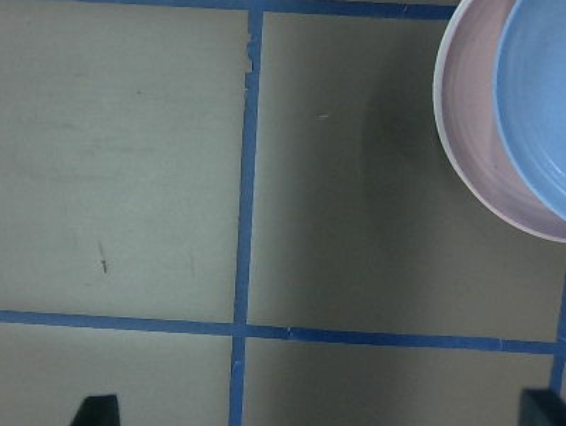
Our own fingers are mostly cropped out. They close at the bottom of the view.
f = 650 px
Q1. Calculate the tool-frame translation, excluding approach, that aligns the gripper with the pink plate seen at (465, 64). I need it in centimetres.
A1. 12.3 cm right, 10.0 cm up

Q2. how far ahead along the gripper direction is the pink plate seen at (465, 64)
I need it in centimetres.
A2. 28.9 cm

